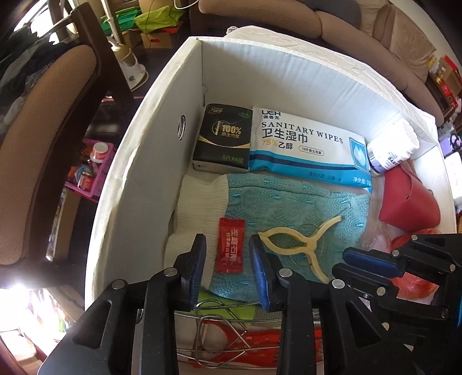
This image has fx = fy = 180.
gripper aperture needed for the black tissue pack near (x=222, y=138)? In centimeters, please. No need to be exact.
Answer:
approx. 5 cm
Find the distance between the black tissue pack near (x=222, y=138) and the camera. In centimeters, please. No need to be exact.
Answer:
approx. 16 cm
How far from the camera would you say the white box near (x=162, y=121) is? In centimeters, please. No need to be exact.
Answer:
approx. 10 cm
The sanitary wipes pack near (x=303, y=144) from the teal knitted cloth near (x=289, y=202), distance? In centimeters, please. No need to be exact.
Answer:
approx. 6 cm
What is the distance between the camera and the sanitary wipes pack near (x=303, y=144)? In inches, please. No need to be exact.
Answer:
approx. 7 in
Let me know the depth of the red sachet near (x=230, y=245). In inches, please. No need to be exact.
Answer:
approx. 6 in
